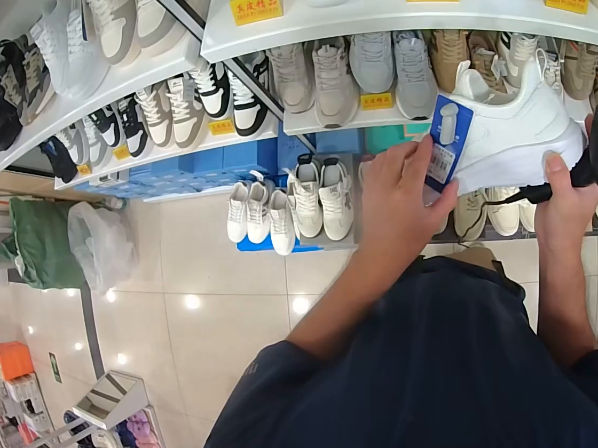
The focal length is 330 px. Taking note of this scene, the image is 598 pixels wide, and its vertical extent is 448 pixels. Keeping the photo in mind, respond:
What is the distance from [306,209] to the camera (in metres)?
1.041

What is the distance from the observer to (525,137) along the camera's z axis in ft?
0.837

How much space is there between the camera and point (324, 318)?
388mm

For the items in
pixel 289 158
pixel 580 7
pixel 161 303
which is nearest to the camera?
pixel 580 7

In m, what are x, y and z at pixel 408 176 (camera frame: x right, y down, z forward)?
(0.107, -0.048, 0.310)

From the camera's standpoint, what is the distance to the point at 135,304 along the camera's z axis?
1901mm

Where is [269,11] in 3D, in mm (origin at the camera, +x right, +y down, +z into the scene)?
(-56, -302, 398)

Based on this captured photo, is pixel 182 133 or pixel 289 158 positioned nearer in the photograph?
pixel 182 133

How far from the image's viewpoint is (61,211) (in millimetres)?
1695

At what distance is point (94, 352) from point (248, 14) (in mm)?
2608

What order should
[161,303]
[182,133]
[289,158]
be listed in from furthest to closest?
1. [161,303]
2. [289,158]
3. [182,133]

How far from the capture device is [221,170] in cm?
129.8

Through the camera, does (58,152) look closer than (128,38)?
No

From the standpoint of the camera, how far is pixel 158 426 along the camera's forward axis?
1850 millimetres

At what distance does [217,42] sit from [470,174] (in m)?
0.409

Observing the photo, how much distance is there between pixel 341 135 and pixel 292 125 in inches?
14.10

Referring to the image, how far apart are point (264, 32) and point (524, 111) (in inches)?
14.09

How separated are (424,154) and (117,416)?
2.399 m

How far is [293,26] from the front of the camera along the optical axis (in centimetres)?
40.4

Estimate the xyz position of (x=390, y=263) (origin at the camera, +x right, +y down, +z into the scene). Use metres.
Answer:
(0.096, 0.042, 0.335)

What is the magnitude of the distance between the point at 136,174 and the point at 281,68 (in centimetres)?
86.0

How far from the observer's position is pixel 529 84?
0.771ft

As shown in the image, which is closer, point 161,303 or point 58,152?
point 58,152
